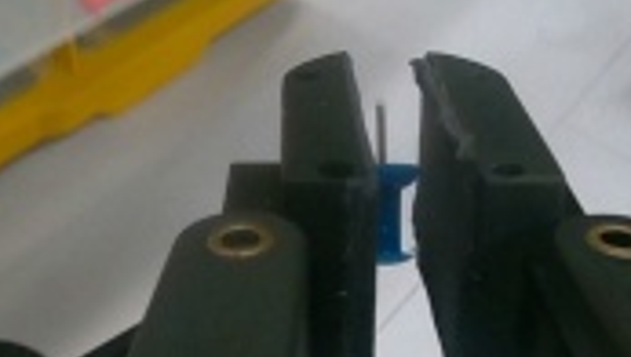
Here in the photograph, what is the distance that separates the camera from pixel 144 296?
0.875 ft

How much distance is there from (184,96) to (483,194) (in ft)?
0.870

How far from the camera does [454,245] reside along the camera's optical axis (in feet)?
0.302

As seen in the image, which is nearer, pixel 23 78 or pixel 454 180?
pixel 454 180

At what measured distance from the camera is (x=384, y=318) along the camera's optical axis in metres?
0.274

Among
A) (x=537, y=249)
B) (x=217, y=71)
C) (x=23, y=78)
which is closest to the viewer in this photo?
(x=537, y=249)

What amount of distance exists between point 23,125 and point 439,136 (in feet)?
0.730

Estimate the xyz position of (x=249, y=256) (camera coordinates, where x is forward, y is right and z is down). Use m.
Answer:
(0.076, -0.006, 0.008)

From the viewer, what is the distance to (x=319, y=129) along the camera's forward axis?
0.097 m

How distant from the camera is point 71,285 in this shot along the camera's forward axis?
266 mm

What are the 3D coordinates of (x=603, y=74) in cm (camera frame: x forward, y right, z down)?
(39.1, 14.4, -5.2)

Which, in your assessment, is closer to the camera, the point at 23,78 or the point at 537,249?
the point at 537,249

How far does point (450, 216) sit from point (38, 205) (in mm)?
225

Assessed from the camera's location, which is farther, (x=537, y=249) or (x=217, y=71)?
(x=217, y=71)

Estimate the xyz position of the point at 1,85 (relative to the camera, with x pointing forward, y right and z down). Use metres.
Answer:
(0.287, -0.113, -0.034)

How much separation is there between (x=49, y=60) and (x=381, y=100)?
0.141 m

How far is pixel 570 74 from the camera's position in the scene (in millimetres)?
388

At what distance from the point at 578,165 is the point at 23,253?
22.8cm

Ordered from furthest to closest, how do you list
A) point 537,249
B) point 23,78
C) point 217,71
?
1. point 217,71
2. point 23,78
3. point 537,249

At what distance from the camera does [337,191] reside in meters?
0.086

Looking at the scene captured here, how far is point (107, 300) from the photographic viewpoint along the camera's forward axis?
10.37 inches

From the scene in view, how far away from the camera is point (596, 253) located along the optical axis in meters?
0.077

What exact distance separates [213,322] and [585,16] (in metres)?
0.402
